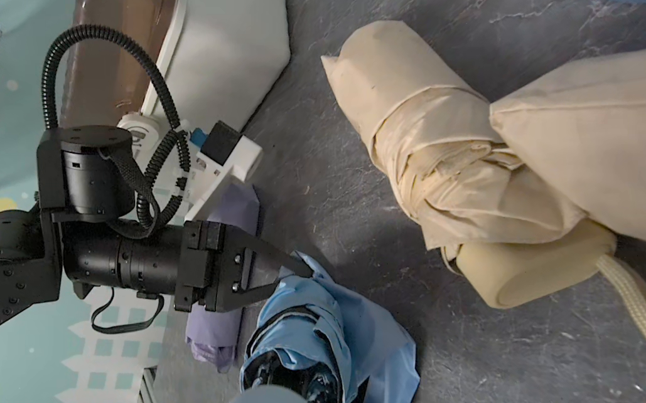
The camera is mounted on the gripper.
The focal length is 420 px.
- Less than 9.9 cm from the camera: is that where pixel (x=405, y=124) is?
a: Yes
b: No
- b
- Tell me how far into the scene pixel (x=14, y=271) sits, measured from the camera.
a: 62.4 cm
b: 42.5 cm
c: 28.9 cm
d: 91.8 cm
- c
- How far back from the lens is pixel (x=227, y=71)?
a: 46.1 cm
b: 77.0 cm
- a
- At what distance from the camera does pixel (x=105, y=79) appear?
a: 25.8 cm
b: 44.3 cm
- b
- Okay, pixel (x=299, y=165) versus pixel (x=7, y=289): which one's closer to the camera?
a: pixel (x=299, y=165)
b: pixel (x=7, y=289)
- b
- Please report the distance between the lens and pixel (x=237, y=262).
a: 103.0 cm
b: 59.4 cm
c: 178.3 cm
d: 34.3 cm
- d
